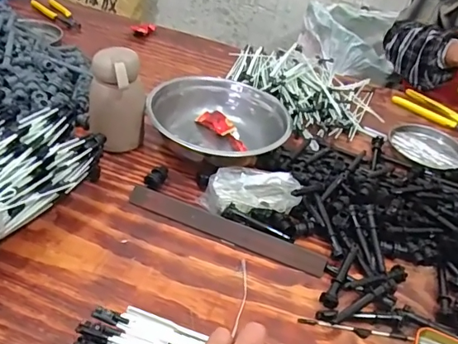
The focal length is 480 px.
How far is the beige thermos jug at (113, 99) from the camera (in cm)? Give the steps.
Opposite edges: (118, 46), (116, 152)
Real size ≈ 15.8 cm
Size in pixels = √((118 − 116)² + (152 − 46)²) = 106 px
Depth = focal length × real size ÷ size in pixels = 480 × 15.8 ÷ 106 = 71.5 cm
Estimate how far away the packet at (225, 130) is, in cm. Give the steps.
Opposite edges: (199, 115), (246, 150)
Real size ≈ 9.7 cm
Size in pixels = √((246 − 199)² + (150 − 115)²) = 59 px
Depth = focal length × real size ÷ size in pixels = 480 × 9.7 ÷ 59 = 78.9 cm
